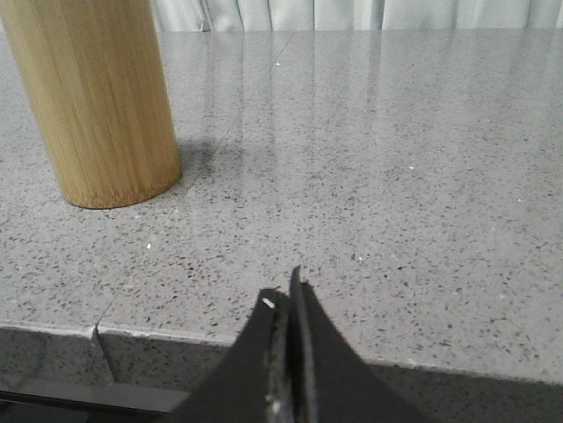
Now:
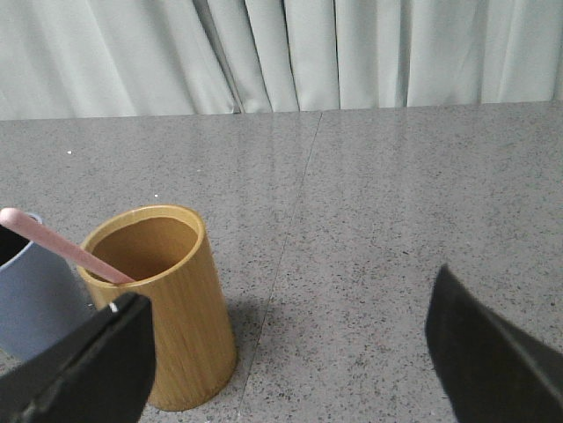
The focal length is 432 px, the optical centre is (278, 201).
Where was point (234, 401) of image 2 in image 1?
[172, 202]
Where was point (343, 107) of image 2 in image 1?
[317, 28]
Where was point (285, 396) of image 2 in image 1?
[231, 198]
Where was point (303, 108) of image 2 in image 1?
[275, 27]
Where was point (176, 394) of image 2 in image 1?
[102, 178]
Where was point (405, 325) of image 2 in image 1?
[369, 154]
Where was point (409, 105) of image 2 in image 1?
[384, 28]
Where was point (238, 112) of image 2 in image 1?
[208, 30]
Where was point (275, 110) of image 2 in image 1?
[247, 29]
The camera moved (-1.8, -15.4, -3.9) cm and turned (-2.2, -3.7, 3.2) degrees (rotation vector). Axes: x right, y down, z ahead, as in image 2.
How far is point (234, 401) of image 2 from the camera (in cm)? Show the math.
Match in image 1: (172, 202)
Lens distortion: small
Corrected for the turn = (172, 202) rotated by (2.2, 3.7, -3.2) degrees = (201, 191)
Disparity in y = 191 - 401 = -210 px
Pixels from centre = 191 - 201 = -10 px
Depth = (focal length · move down - pixels from centre · move ahead) / disparity = (432 · (-15.4) - (-10) · (-3.9)) / (-210) = (-6652.8 - 39) / (-210) = -6691.8 / (-210) = 31.9 cm
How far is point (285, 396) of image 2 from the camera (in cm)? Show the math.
Match in image 1: (231, 198)
Lens distortion: small
Corrected for the turn = (231, 198) rotated by (2.2, 3.7, -3.2) degrees = (258, 183)
Disparity in y = 183 - 396 = -213 px
Pixels from centre = 183 - 201 = -18 px
Depth = (focal length · move down - pixels from centre · move ahead) / disparity = (432 · (-15.4) - (-18) · (-3.9)) / (-213) = (-6652.8 - 70.2) / (-213) = -6723 / (-213) = 31.6 cm
